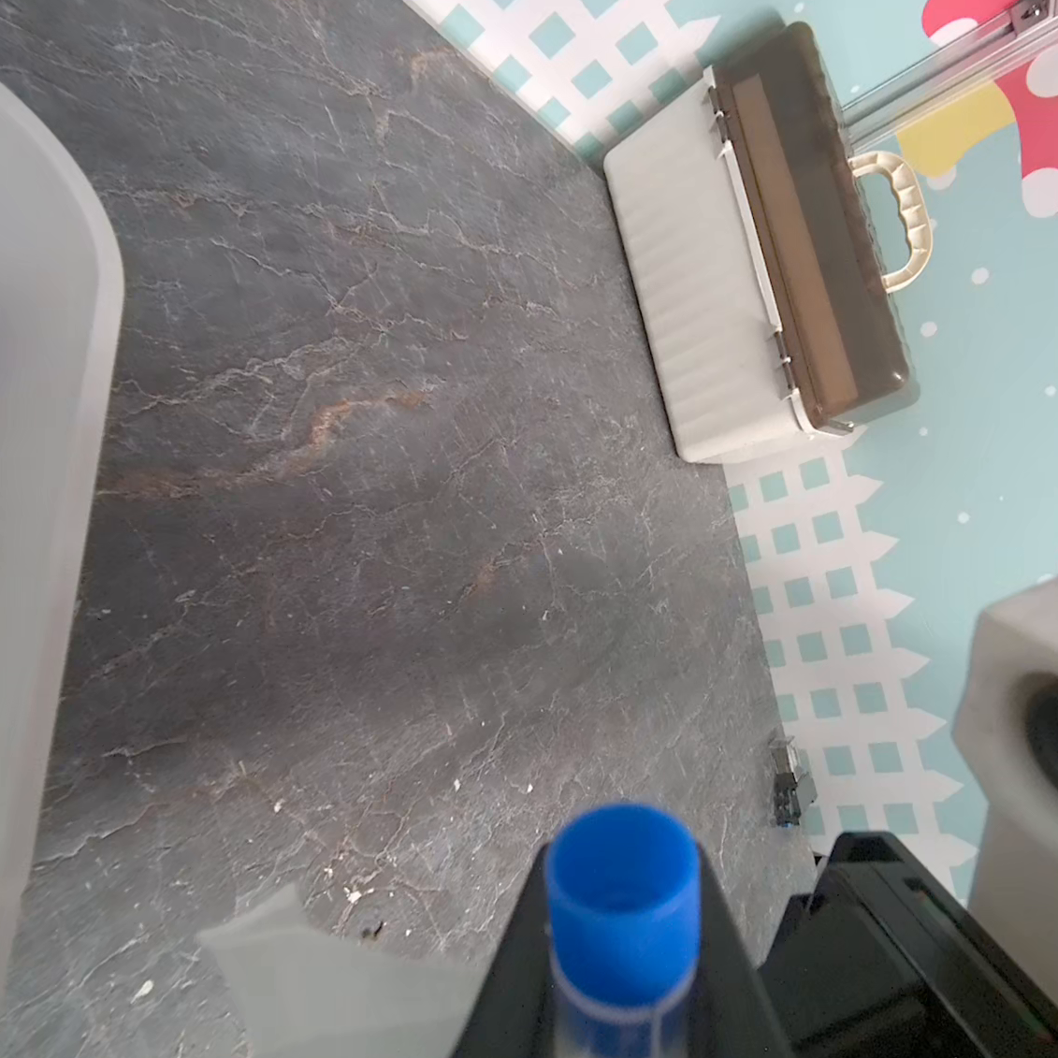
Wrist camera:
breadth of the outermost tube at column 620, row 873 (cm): 1.6
